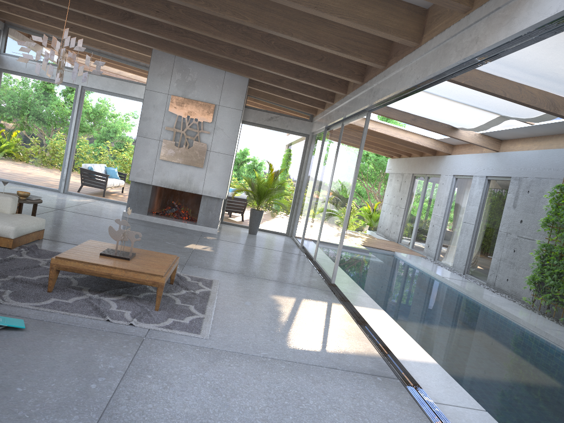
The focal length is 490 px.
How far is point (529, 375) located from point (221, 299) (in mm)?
3424

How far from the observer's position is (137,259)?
506cm

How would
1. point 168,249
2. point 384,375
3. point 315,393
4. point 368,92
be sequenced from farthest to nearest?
point 168,249, point 368,92, point 384,375, point 315,393

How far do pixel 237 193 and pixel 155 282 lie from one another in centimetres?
807

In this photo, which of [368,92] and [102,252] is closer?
[102,252]

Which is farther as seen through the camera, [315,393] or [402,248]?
[402,248]

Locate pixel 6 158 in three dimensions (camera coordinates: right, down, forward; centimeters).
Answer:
(-675, -130, 1199)

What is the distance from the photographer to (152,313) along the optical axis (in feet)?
14.7

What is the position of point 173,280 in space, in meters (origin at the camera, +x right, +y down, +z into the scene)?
(-1.26, 0.80, 5.65)

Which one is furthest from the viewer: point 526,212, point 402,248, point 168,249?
point 402,248

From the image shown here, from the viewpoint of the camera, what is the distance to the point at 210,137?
10261 millimetres

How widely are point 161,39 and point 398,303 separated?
258 inches

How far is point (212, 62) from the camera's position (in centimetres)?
954

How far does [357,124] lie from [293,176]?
4.72 m

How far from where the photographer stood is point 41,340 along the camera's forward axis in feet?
11.4

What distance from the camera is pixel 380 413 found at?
135 inches

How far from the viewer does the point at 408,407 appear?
3.62m

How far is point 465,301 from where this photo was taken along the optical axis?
29.2 ft

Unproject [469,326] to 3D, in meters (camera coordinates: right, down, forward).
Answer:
(2.67, 1.63, 6.95)

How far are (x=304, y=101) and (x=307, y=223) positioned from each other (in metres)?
2.70

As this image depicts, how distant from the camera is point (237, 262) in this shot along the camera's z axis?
782 centimetres

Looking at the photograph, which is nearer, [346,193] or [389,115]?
[346,193]

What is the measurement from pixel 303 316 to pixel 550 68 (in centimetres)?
419
